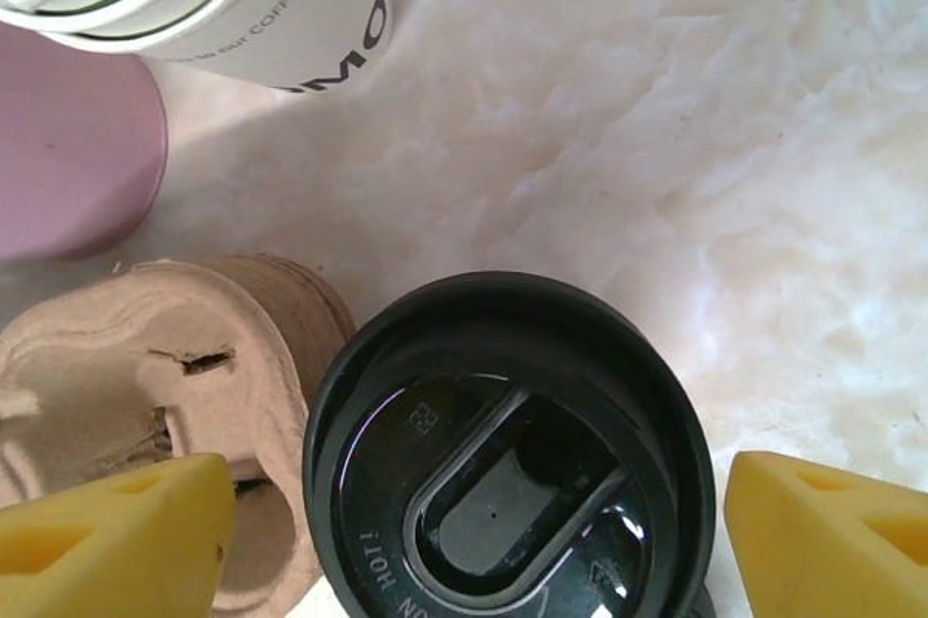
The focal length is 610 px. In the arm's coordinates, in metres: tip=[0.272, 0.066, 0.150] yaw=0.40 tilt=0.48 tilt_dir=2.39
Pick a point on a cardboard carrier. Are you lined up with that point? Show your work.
Cardboard carrier: at (184, 371)
Going straight down, the gripper lands at: (500, 442)
Gap right in the image ~ -0.124 m
Gap up in the image ~ -0.007 m, ignoring height (the point only appears above the landing spot because of the viewpoint)
Image right, in the arm's axes = (cos(yaw), sin(yaw)) = (cos(0.40), sin(0.40)) = (0.921, 0.389)
Image up, in the arm's axes = (-sin(yaw), cos(yaw)) = (-0.389, 0.921)
Move = gap right * image right + gap up * image up = -0.124 * (0.921, 0.389) + (-0.007) * (-0.389, 0.921) = (-0.111, -0.055) m
Target = tip + move = (0.272, 0.066) + (-0.111, -0.055) = (0.161, 0.011) m
Distance to move = sqrt((-0.111)**2 + (-0.055)**2) = 0.124 m
Lined up (within 0.02 m)? 0.124 >= 0.02, so no
